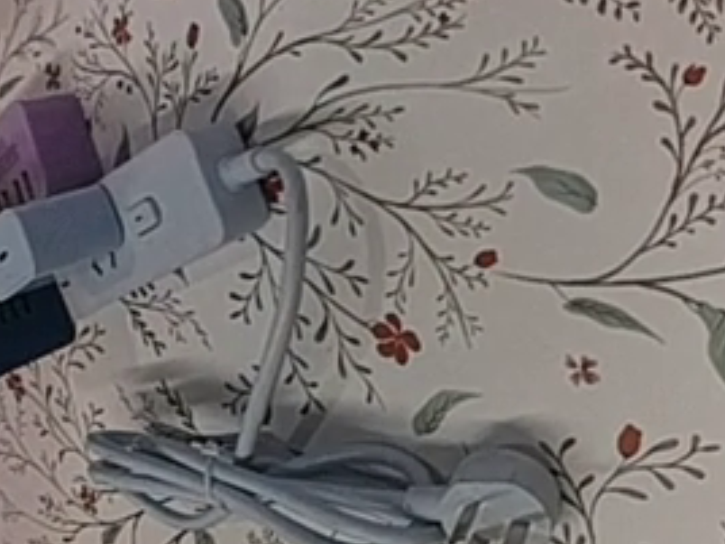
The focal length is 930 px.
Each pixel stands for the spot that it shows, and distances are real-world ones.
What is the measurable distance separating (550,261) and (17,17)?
299mm

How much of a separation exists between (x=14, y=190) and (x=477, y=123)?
0.737ft

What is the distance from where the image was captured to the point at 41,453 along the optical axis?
493mm

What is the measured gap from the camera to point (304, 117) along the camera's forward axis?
31.7 centimetres

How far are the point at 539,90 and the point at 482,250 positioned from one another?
0.174ft

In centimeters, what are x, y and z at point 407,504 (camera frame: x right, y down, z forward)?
(1.3, 7.6, 29.5)

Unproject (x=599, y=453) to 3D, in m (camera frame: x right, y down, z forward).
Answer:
(0.071, 0.056, 0.271)

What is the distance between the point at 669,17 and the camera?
22.9 cm

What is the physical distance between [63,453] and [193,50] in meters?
0.241

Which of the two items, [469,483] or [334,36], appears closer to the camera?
[469,483]

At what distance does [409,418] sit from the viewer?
31.6cm

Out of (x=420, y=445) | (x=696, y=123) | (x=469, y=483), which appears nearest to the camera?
(x=696, y=123)

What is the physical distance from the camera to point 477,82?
0.886 feet

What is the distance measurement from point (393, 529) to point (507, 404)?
56mm

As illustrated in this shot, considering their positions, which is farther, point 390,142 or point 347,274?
point 347,274

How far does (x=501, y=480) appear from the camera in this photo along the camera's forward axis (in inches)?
10.67

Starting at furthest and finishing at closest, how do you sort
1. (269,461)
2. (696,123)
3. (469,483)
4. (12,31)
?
(12,31) > (269,461) > (469,483) > (696,123)

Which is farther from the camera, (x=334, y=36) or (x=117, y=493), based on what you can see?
(x=117, y=493)

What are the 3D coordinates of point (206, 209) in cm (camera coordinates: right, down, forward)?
(-5.4, -2.1, 31.6)

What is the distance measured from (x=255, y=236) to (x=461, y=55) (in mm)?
112

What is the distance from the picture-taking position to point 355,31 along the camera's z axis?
295 mm

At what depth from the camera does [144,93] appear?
368 millimetres

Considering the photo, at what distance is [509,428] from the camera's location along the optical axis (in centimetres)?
29.1
